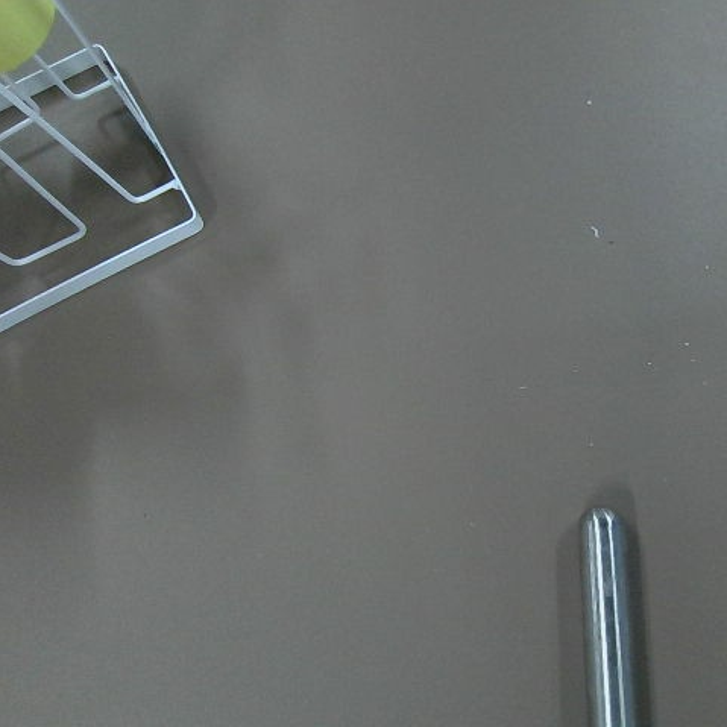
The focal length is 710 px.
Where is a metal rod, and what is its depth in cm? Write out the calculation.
Location: (603, 530)
Endpoints: (586, 619), (630, 617)
Size in pixels = √((630 - 586)² + (619 - 617)²) = 44 px
True size ≈ 2.2 cm
Depth = focal length × true size / size in pixels = 710 × 2.2 / 44 = 35.5 cm
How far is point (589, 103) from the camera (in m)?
0.43
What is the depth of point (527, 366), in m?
0.40
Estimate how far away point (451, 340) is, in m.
0.40
